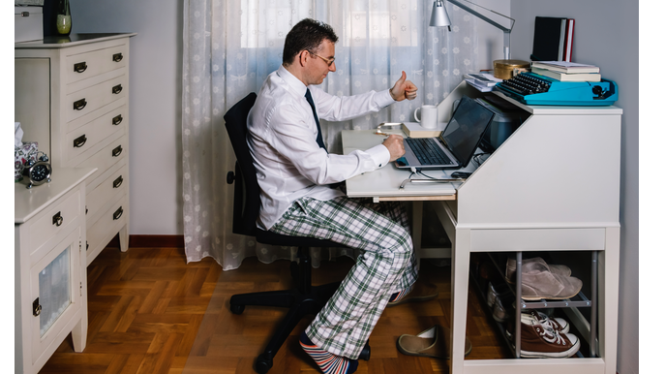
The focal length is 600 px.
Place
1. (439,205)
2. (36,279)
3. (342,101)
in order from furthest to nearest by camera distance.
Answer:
(342,101), (439,205), (36,279)

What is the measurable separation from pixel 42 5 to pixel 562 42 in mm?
2098

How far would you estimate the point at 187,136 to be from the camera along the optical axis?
3.04 metres

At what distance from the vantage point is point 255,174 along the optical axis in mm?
2195

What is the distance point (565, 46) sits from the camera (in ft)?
7.52

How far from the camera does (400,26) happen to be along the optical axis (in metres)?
2.85

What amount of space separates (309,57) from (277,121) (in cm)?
31

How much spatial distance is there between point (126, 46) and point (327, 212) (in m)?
1.49

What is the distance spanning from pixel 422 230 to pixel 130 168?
1.60m

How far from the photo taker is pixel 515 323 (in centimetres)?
208

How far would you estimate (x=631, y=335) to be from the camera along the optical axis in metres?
1.98

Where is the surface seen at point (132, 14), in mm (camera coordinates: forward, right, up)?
(3037, -1013, 874)

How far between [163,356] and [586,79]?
1.79m

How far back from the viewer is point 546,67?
2100 mm

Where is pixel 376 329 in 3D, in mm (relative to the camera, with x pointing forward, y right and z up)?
(2465, 179, -586)

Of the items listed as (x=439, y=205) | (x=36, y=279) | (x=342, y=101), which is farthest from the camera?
(x=342, y=101)

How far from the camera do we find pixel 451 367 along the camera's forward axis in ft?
6.69

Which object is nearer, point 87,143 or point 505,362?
point 505,362

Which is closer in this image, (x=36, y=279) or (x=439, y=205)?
(x=36, y=279)

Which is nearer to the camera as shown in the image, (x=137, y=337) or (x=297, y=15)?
(x=137, y=337)

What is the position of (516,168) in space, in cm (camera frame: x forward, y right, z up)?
(189, 58, 6)

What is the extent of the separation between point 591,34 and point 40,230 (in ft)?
6.40

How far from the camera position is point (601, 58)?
206 cm
